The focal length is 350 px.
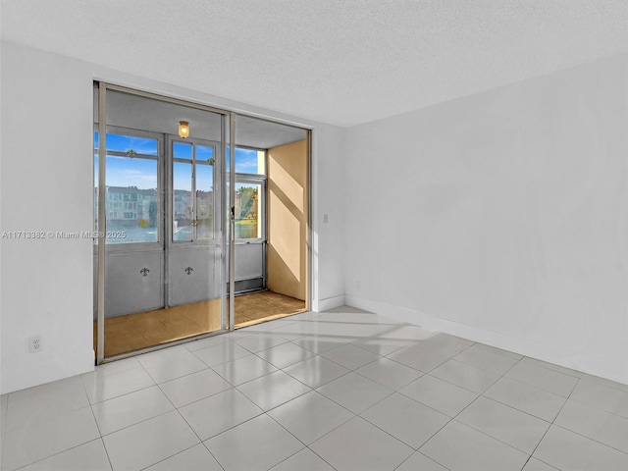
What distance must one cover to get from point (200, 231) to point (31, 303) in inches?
59.8

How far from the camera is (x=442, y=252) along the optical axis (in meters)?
3.88

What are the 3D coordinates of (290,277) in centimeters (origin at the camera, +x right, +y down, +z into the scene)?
(-38, 68, 562)

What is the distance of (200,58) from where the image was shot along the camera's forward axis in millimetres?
2734

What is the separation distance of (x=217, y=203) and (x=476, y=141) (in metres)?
2.80

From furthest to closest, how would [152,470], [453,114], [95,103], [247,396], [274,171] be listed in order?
[274,171] > [453,114] > [95,103] > [247,396] > [152,470]

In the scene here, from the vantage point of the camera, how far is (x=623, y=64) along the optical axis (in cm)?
268

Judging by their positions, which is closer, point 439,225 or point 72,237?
point 72,237

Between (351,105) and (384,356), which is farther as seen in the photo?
(351,105)

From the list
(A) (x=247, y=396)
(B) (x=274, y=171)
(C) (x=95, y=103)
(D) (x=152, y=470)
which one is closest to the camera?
(D) (x=152, y=470)

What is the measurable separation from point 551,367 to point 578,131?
6.66 feet

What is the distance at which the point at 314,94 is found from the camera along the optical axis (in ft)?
11.6

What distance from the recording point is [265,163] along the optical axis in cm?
595

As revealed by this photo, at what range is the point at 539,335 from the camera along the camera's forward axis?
3.18 metres

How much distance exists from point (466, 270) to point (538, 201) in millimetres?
961

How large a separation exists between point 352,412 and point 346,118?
3436 millimetres

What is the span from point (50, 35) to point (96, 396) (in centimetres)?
258

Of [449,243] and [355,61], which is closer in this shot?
[355,61]

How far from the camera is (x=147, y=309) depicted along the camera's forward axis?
343 cm

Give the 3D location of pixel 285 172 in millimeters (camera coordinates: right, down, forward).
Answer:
(-466, -1019, 5559)

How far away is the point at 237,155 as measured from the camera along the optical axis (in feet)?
18.3

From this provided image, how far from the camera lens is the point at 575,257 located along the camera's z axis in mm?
2953

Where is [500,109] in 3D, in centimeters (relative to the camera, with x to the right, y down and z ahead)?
(182, -122, 335)
